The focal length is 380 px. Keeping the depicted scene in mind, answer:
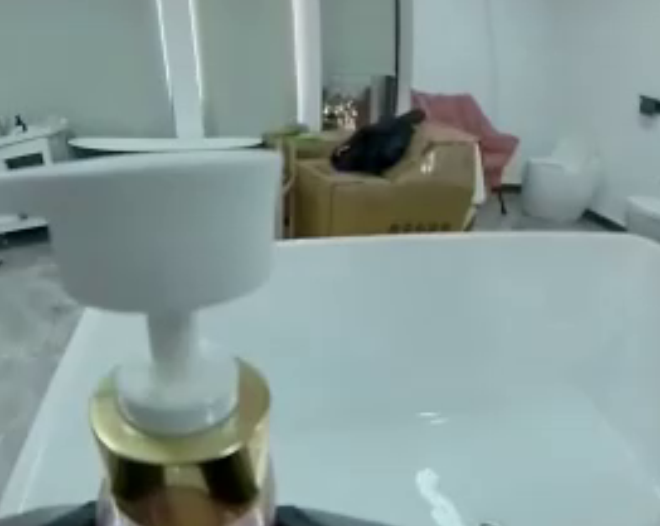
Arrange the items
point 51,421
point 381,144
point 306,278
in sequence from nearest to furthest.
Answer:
point 51,421
point 306,278
point 381,144

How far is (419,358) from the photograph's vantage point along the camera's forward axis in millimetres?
823

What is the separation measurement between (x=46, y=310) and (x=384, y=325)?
172.2cm

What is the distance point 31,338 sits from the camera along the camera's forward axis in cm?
134.4

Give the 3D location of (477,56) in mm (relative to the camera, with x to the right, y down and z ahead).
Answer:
(1392, -1826, 3394)

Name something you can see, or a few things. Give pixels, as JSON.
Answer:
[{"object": "bottle", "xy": [182, 519]}]

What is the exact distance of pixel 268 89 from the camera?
3.02 metres

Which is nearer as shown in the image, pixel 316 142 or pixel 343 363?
pixel 343 363

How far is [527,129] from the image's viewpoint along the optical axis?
3.79 meters

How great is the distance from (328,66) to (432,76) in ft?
2.97

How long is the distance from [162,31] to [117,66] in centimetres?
44.2

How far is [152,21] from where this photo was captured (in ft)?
8.09

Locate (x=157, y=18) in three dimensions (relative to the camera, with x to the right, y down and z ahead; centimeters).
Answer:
(-115.2, -191.2, 247.3)

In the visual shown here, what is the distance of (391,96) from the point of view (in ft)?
11.40

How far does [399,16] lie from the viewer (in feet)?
10.37

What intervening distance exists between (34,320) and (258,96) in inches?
95.60

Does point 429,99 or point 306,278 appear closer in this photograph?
point 306,278

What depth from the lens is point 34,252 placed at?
2.16 meters
